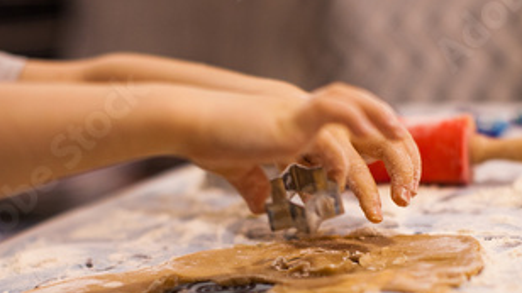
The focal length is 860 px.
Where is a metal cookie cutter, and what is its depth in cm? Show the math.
Location: (309, 199)
Endpoints: (266, 210), (338, 188)
Size in pixels = sqrt((338 - 266)^2 + (210 - 188)^2) = 75 px
Actual size: about 4.7 cm
Depth = focal length * actual size / size in pixels = 860 * 4.7 / 75 = 53.9 cm
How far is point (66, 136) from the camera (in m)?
0.425
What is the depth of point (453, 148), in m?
0.686
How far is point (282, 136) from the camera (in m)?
0.432
